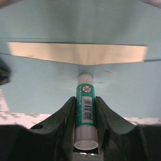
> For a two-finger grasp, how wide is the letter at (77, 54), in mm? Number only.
23
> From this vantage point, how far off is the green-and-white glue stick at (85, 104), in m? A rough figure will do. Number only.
0.13
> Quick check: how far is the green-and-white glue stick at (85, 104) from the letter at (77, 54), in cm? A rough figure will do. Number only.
5
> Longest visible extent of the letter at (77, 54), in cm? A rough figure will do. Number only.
14
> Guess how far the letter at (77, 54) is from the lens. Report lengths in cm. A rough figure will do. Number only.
15
